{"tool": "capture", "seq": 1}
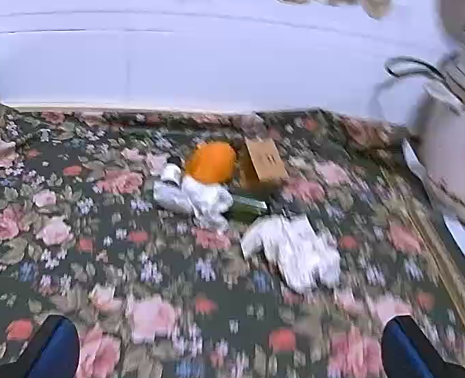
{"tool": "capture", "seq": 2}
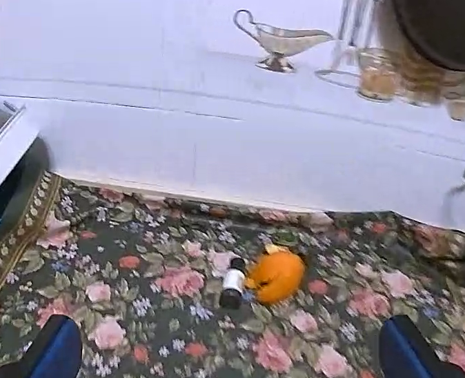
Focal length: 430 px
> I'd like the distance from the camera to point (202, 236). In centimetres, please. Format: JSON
{"answer_cm": 63}
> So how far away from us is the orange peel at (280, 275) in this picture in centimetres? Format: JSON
{"answer_cm": 52}
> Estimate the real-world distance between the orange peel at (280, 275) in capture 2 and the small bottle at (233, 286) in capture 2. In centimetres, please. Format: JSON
{"answer_cm": 6}
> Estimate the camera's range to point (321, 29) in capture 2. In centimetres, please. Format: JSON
{"answer_cm": 52}
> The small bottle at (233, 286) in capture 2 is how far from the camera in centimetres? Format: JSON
{"answer_cm": 51}
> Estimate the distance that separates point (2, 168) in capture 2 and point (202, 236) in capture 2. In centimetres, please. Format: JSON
{"answer_cm": 30}
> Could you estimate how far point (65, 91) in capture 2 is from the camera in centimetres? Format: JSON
{"answer_cm": 59}
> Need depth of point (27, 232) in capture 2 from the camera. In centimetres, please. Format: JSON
{"answer_cm": 53}
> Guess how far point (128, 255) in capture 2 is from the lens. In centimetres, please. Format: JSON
{"answer_cm": 57}
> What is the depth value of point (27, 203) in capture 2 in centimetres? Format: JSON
{"answer_cm": 54}
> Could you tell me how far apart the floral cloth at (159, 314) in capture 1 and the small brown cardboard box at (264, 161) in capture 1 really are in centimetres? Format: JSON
{"answer_cm": 24}
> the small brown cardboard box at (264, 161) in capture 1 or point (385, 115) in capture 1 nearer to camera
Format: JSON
{"answer": "small brown cardboard box at (264, 161) in capture 1"}
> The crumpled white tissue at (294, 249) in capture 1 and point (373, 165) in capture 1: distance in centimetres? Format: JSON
{"answer_cm": 31}
